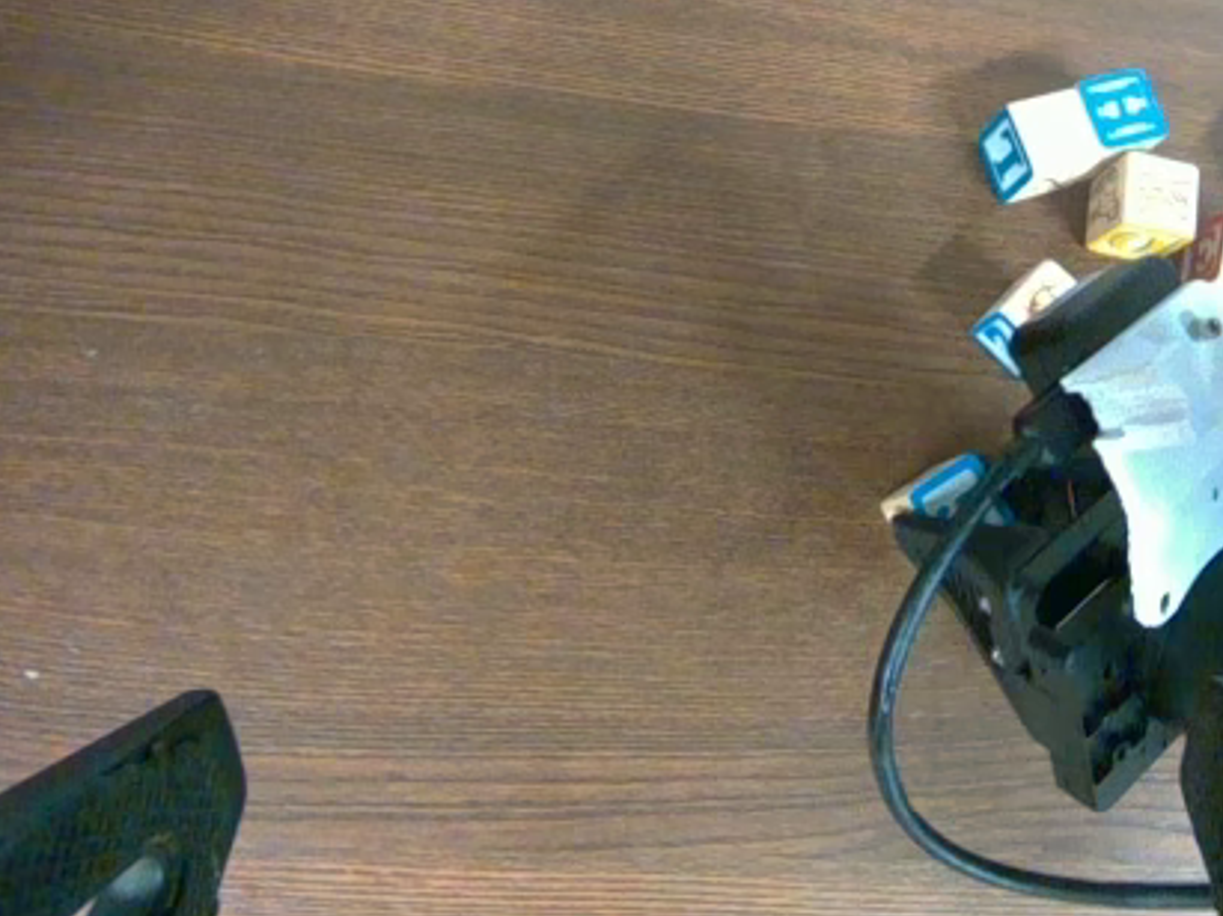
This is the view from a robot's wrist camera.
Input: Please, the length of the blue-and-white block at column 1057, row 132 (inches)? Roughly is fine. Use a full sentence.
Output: The longest measurement of the blue-and-white block at column 1057, row 132 is around 3 in.
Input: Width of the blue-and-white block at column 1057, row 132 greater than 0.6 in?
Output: yes
